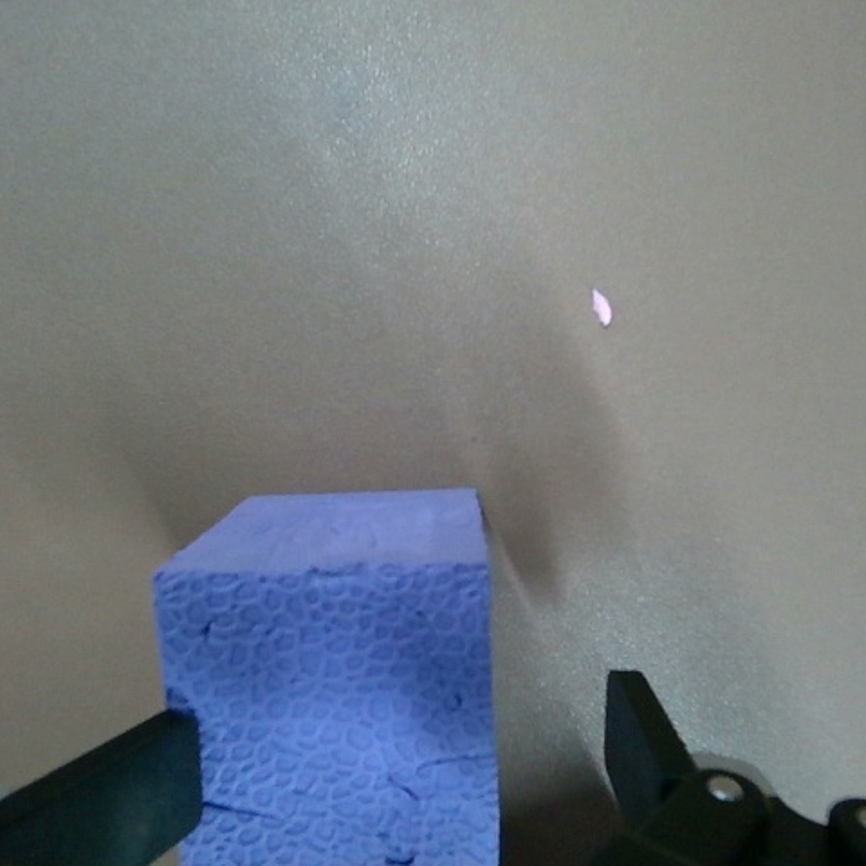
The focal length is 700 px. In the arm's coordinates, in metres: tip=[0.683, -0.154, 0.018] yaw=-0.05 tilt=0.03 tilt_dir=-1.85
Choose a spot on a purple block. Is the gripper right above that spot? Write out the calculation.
Purple block: at (343, 677)
Going straight down, the gripper lands at: (401, 705)
Gap right in the picture ~ -0.007 m
Gap up in the picture ~ 0.027 m
Picture right, in the arm's axes = (cos(yaw), sin(yaw)) = (cos(-0.05), sin(-0.05)) = (0.999, -0.050)
Picture up, in the arm's axes = (-sin(yaw), cos(yaw)) = (0.050, 0.999)
Move = gap right * picture right + gap up * picture up = -0.007 * (0.999, -0.050) + 0.027 * (0.050, 0.999) = (-0.006, 0.027) m
New position = tip + move = (0.683, -0.154) + (-0.006, 0.027) = (0.677, -0.127) m
Distance to move = sqrt((-0.006)**2 + 0.027**2) = 0.028 m
Lined up (within 0.02 m)? 0.028 >= 0.02, so no
